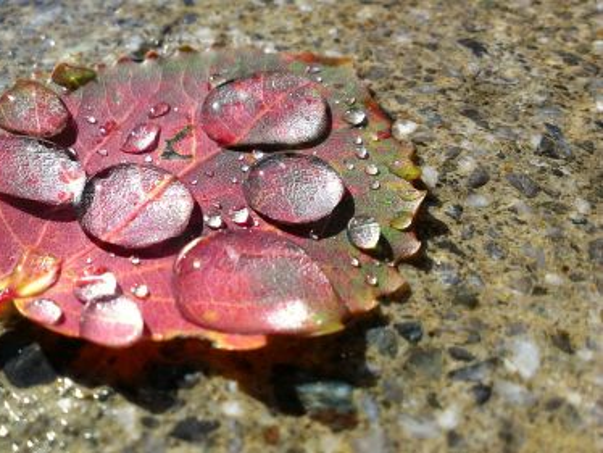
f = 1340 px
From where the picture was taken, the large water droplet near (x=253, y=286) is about 12 centimeters away.
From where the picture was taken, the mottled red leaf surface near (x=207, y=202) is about 13 centimeters away.
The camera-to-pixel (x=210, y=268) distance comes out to 12 centimeters.
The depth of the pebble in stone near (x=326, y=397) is 12 centimeters.
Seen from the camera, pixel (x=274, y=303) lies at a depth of 12 centimeters.
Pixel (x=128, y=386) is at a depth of 13 centimeters.
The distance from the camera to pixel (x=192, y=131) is 14 centimeters.
